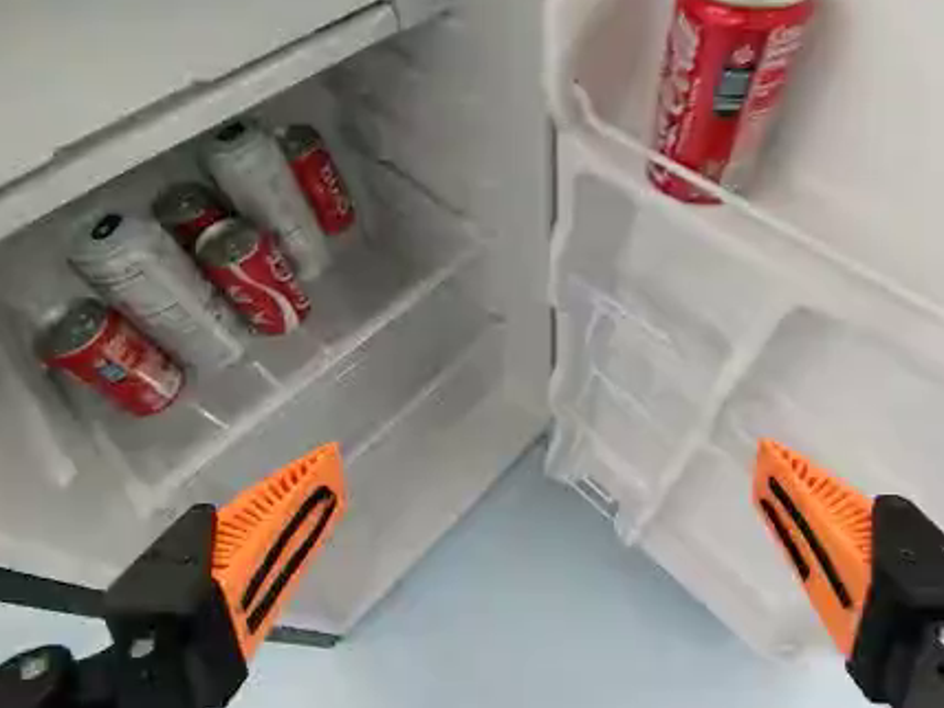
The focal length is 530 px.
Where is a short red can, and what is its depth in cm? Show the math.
Position in the image: (91, 341)
Opposite edges: (96, 387), (133, 325)
Size in pixels = √((133 - 96)² + (387 - 325)²) = 72 px
Actual size ≈ 5.5 cm
Depth = focal length × actual size / size in pixels = 530 × 5.5 / 72 = 40.5 cm
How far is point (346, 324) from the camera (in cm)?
52.0
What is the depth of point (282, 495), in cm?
14.5
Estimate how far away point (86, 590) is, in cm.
31.4
